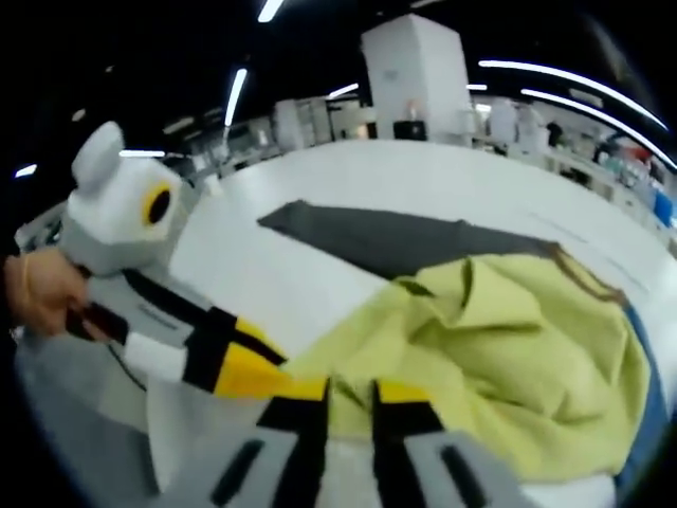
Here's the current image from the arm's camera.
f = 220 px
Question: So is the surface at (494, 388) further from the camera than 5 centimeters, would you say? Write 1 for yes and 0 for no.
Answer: 1

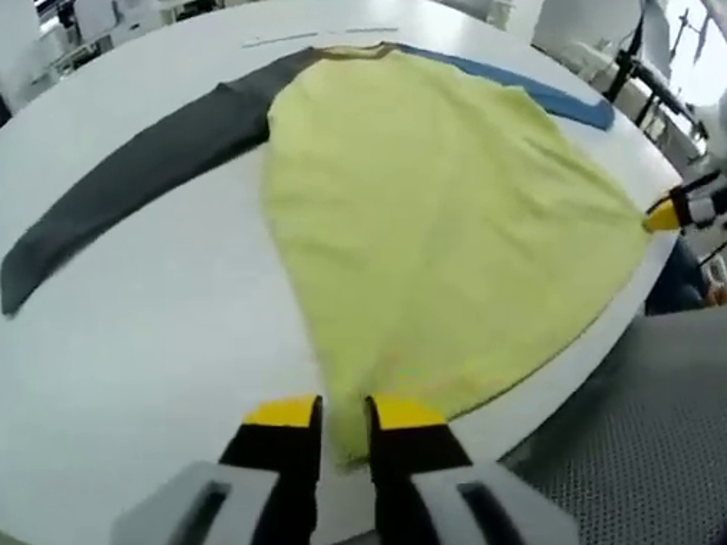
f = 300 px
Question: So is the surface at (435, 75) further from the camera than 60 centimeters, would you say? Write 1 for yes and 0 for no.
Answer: 0

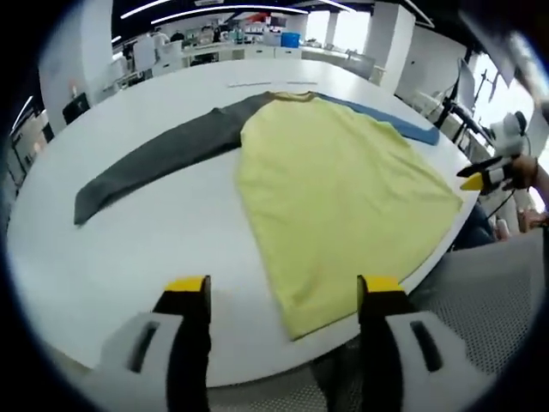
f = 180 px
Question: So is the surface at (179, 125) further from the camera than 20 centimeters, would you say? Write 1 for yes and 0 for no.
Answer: 1

